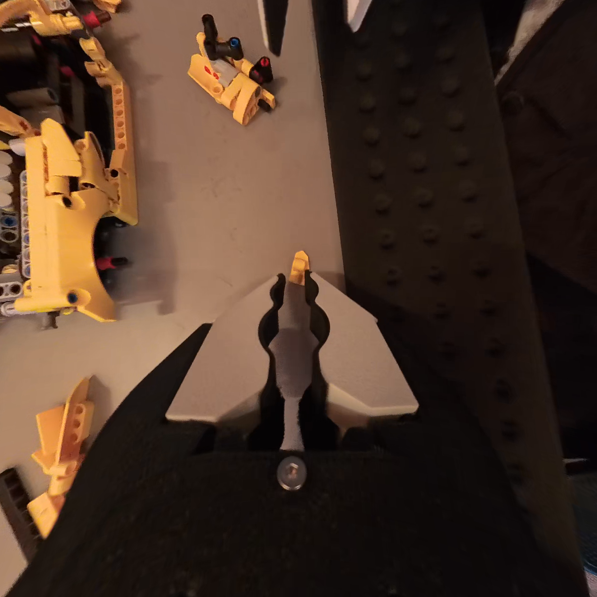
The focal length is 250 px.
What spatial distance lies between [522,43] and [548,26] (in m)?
0.012

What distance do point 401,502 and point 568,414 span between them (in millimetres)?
228

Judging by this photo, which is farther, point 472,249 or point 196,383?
point 472,249

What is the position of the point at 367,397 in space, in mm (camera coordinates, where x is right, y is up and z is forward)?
(19, -27, 68)

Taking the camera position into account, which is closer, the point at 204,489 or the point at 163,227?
the point at 204,489

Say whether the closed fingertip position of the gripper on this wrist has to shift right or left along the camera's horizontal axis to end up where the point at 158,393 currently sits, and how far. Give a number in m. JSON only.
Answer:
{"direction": "left", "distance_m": 0.039}

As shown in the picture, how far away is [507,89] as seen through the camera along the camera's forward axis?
0.511ft

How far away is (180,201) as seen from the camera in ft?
0.559

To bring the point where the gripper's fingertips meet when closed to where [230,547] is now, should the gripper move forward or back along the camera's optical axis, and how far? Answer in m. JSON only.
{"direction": "back", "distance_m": 0.112}

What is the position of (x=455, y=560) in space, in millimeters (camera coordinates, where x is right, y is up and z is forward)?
(25, -41, 40)

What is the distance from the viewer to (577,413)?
0.180m

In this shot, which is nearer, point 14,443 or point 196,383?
point 196,383

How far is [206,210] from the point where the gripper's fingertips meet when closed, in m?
0.079

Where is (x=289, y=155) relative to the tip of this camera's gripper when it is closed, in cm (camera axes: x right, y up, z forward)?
(-0.7, 8.4, 2.0)

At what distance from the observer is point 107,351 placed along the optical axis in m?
0.162

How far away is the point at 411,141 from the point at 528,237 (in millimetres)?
97

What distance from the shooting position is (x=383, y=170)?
0.150m

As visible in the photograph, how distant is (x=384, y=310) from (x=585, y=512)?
0.689 feet

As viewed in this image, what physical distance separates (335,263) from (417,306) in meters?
0.056

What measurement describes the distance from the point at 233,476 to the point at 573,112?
0.784 feet

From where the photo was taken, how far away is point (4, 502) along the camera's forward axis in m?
0.146

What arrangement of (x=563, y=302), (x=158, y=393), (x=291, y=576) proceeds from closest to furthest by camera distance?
(x=291, y=576), (x=158, y=393), (x=563, y=302)

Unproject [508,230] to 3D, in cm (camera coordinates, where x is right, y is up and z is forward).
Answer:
(11.8, 3.8, 14.0)

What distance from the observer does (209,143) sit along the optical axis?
174 mm

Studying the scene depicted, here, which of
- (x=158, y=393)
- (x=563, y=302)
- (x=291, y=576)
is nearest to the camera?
(x=291, y=576)

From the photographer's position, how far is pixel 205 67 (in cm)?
17.3

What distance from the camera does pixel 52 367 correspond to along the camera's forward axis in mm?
161
